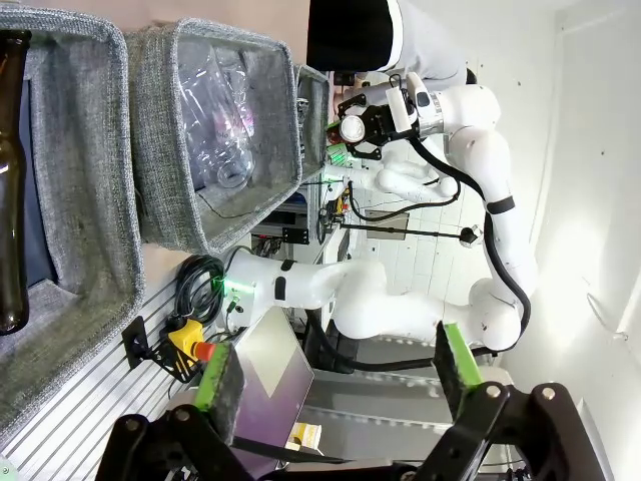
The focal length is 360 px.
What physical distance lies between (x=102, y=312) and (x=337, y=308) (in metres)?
0.59

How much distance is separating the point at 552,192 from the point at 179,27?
346.6 cm

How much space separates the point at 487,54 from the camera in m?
2.80

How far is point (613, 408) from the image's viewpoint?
1.66 metres

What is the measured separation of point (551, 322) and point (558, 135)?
5.506ft

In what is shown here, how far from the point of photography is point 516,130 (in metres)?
2.94

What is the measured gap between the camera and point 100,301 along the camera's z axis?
0.27 metres

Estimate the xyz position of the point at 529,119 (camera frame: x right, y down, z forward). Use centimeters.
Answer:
(194.7, -117.8, 286.3)

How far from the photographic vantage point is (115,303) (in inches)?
10.26

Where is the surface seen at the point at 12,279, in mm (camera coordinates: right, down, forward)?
(-190, 20, 166)

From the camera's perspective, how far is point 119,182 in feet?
0.77

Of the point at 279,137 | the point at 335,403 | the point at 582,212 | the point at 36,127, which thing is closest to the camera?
the point at 36,127

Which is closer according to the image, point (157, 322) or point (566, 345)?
point (157, 322)

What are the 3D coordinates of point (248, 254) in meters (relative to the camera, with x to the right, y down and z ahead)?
(-0.178, 0.020, 0.896)

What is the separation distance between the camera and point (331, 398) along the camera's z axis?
10.752 feet

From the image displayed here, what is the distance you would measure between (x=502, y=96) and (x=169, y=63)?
3.43m

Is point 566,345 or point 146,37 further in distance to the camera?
point 566,345

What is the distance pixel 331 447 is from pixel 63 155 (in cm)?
325.0

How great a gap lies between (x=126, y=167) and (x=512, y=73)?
3534 mm

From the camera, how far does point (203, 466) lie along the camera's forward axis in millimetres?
75

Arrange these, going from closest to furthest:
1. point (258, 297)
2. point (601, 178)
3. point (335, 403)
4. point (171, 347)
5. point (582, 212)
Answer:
point (171, 347)
point (258, 297)
point (601, 178)
point (582, 212)
point (335, 403)

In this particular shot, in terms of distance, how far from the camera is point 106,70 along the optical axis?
0.20 m
